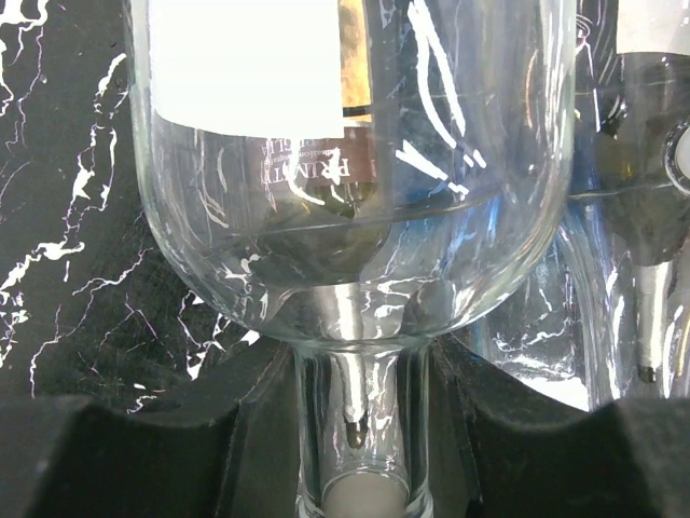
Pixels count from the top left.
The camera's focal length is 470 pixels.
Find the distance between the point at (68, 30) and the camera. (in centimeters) 24.8 centimeters
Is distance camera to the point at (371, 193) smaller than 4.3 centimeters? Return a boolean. False
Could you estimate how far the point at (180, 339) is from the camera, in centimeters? 26.9 centimeters
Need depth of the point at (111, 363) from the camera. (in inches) 10.4 inches
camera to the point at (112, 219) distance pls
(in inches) 10.2 inches
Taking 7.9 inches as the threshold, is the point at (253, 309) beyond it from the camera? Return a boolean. False
